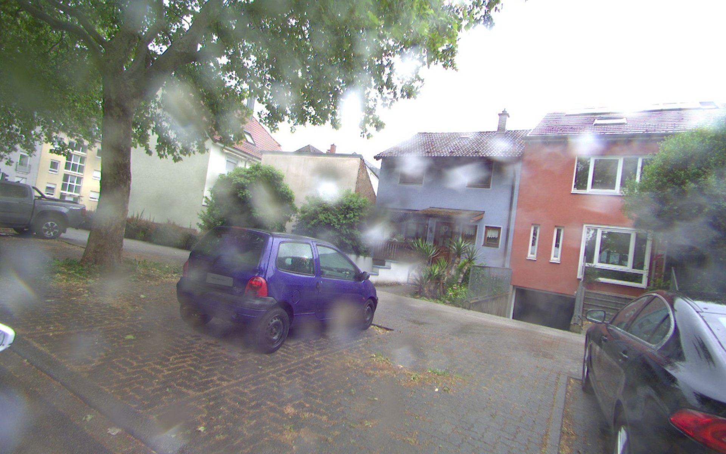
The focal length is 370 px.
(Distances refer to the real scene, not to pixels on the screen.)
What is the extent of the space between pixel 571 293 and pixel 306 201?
48.1ft

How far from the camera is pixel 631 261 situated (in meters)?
13.7

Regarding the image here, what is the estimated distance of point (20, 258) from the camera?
882 cm

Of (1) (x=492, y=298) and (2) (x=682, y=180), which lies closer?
(2) (x=682, y=180)

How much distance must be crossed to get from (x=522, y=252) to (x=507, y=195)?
2463 millimetres

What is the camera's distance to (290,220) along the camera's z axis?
65.9ft

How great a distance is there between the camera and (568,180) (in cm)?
1520

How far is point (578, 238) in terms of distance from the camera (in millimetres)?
14785

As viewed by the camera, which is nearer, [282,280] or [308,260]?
[282,280]

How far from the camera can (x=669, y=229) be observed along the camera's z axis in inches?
368

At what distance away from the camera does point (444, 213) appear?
637 inches

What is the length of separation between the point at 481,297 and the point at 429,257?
207 centimetres

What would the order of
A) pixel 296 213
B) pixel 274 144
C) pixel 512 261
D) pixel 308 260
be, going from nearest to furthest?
pixel 308 260
pixel 512 261
pixel 296 213
pixel 274 144

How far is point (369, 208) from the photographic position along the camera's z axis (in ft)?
62.5

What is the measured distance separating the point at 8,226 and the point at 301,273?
1337 centimetres

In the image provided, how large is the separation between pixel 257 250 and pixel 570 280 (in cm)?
1399

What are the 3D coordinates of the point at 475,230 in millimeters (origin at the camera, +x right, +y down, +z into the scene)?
(5050, -267, 17026)

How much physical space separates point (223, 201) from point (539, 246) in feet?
49.7

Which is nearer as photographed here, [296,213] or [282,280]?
[282,280]

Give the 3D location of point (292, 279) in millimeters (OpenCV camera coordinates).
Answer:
(-920, 514, 4774)

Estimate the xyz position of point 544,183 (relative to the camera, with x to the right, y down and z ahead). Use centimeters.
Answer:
(754, -216, 1563)

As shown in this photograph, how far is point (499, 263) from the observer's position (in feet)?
53.3

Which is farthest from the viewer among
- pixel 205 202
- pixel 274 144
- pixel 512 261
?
pixel 274 144
